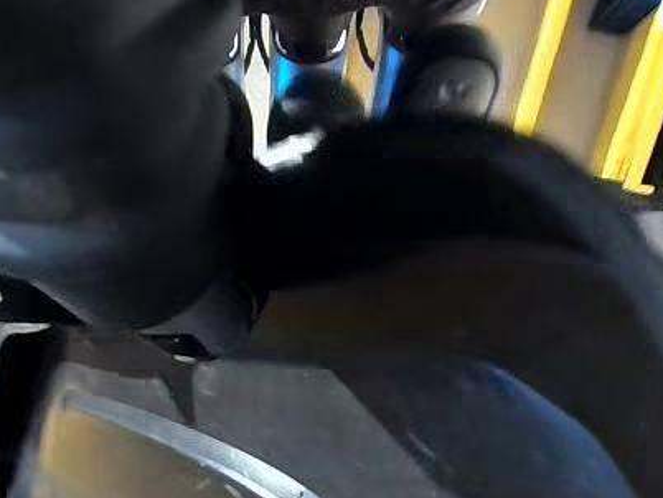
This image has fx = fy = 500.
Prompt: Which sits closer to the camera, the point at [149, 241] or the point at [147, 464], in this frame?
Response: the point at [149, 241]

Prompt: is the point at [281, 328] closer than 20 centimetres to the camera
Response: yep

Prompt: Estimate the real-world distance between the point at [149, 241] and the point at [508, 383]. A rough figure will do. Write numbers in words.
Response: nine centimetres

Prompt: The point at [452, 149] or the point at [167, 389], farther from camera?
Response: the point at [167, 389]

Prompt: Work out how far the point at [508, 383] is from the camera's viewpoint. A rough figure will do. Write numbers in words.
Response: twelve centimetres

Prompt: Please give distance of the point at [452, 149] from the point at [147, 464]. A rough figure will do. Write numbers in words.
Response: twelve centimetres

Prompt: Taking depth into account, what's the distance between the point at [167, 389] and the point at [281, 328]? A rough figure will do. Write numbers in words.
Response: five centimetres

